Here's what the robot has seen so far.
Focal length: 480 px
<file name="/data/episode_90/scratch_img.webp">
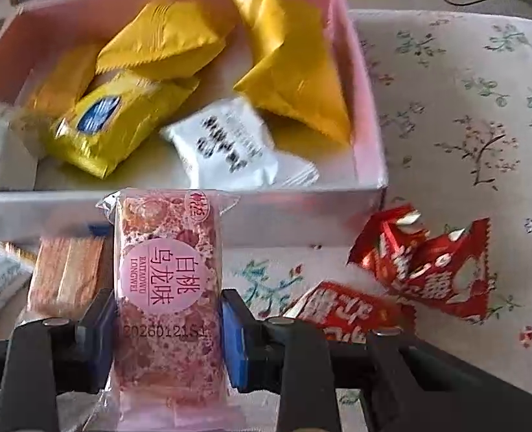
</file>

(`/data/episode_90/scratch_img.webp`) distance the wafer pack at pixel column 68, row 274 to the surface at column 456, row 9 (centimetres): 93.2
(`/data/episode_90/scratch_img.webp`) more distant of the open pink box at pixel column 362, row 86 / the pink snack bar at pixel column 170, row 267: open pink box
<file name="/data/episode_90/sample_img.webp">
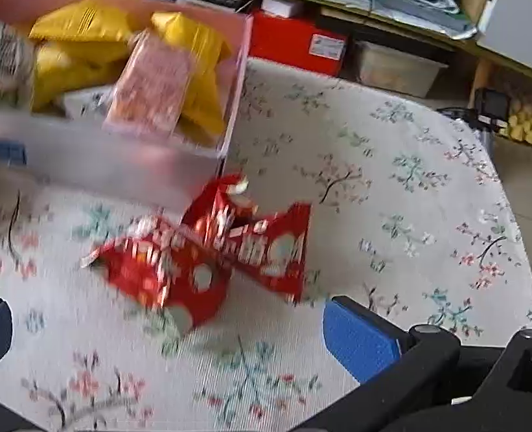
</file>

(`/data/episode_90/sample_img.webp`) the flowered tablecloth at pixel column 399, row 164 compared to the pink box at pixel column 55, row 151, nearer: pink box
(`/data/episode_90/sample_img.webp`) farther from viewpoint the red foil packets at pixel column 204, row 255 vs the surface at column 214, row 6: surface at column 214, row 6
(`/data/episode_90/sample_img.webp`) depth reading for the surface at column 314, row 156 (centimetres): 33.8
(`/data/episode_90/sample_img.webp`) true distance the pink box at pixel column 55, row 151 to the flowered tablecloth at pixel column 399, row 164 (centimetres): 24.4
